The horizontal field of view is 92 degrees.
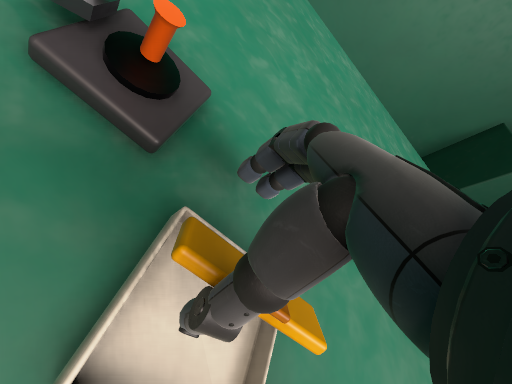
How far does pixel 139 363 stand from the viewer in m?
0.125

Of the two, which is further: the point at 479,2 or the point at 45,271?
the point at 479,2

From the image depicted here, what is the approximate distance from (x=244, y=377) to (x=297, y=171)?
135 millimetres

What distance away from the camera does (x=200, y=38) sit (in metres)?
0.271

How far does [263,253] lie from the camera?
0.080 metres

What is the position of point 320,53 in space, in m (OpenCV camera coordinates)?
(0.142, -0.305, 0.543)

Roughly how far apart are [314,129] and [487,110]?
1852mm

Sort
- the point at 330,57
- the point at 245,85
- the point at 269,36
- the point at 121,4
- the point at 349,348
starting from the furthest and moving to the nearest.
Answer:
the point at 330,57 → the point at 269,36 → the point at 245,85 → the point at 349,348 → the point at 121,4

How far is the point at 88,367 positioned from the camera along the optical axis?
4.43 inches

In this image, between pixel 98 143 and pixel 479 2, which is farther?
pixel 479 2

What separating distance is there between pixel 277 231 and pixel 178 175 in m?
0.129

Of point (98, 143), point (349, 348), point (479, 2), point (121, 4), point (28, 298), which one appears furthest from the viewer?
point (479, 2)

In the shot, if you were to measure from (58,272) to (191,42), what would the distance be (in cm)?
24.1

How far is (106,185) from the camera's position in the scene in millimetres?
150

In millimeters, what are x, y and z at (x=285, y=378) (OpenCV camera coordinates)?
(22, 136, 180)

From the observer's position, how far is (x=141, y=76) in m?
0.165

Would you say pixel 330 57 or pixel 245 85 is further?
pixel 330 57

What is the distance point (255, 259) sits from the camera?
0.082 m

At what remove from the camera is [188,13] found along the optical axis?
0.898ft

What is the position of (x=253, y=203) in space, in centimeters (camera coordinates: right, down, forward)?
(-0.2, 1.1, 22.7)

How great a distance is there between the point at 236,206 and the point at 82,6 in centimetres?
16.4

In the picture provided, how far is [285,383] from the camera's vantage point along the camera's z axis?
0.179 metres

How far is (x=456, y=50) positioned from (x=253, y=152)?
1.576 m
